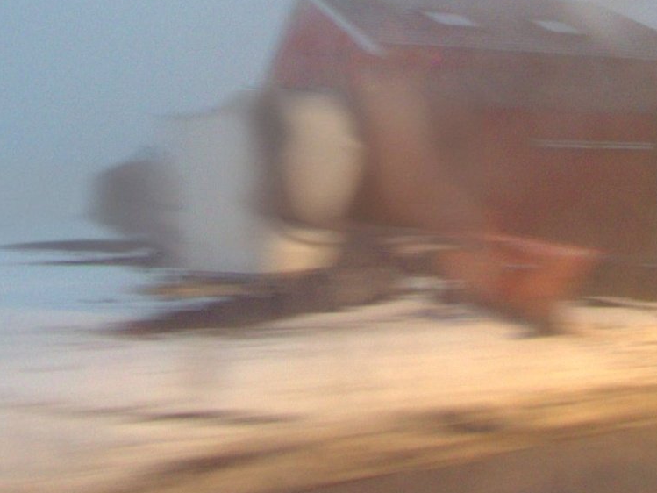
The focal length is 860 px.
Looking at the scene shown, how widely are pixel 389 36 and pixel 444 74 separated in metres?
2.18

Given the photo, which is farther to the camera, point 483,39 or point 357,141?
point 483,39

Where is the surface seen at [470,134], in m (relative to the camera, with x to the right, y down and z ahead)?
(3.37, -2.56, 20.49)

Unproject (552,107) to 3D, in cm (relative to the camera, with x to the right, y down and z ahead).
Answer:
(543, -327, 2105)

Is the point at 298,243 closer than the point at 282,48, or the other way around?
the point at 298,243

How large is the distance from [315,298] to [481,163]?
10615mm

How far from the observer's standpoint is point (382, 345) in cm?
802

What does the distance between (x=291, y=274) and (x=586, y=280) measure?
147 inches

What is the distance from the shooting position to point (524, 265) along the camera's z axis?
916cm

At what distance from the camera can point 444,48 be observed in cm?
1977

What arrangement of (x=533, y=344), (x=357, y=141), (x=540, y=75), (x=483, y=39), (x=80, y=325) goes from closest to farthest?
(x=533, y=344), (x=80, y=325), (x=357, y=141), (x=483, y=39), (x=540, y=75)

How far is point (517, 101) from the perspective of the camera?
20.8m

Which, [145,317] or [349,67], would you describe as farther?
[349,67]

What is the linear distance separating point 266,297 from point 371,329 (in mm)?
2630

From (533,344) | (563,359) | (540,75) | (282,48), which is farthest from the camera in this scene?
(282,48)

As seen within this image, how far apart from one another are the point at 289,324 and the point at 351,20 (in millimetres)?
11759

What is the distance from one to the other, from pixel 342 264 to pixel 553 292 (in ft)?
8.57

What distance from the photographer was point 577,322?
9031 millimetres

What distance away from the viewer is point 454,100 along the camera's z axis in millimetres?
20304

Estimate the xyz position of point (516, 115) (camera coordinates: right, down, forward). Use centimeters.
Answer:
(452, -305, 2086)

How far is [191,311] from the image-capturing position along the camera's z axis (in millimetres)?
10188

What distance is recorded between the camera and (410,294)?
11398 millimetres

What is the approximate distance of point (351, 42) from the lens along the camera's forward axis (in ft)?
64.4
